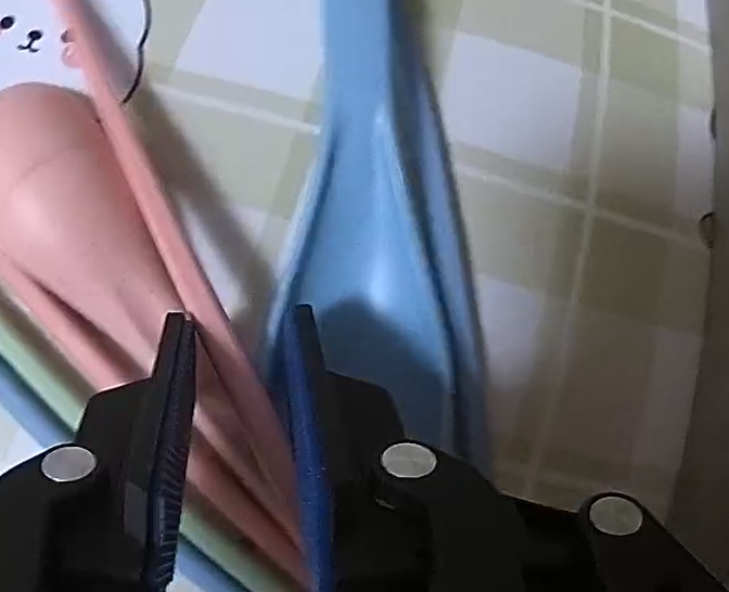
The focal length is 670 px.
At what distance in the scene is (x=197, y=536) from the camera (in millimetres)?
127

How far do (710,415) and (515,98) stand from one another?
0.089m

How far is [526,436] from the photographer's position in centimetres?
14.1

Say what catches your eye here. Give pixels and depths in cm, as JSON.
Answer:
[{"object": "blue spoon", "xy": [368, 195], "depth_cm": 13.5}, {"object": "pink spoon", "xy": [75, 206], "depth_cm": 12.8}]

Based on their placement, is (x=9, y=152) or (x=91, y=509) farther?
(x=9, y=152)

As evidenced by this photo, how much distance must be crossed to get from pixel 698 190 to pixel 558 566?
0.120 meters

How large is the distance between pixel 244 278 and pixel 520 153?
0.071 meters

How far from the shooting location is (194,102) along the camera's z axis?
15.3 cm

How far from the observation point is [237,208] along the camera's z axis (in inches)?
5.81

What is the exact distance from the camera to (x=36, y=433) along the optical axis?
0.420 feet

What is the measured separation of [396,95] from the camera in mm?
142

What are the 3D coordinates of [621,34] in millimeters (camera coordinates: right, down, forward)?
(74, -68, 168)

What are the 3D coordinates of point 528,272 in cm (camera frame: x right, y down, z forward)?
(3.7, -0.4, 14.9)

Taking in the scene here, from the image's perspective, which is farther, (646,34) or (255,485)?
(646,34)

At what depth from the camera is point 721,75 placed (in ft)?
0.520

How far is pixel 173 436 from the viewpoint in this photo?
8.8cm

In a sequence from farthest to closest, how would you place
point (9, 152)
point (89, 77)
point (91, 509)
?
point (89, 77)
point (9, 152)
point (91, 509)

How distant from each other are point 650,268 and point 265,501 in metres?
0.101
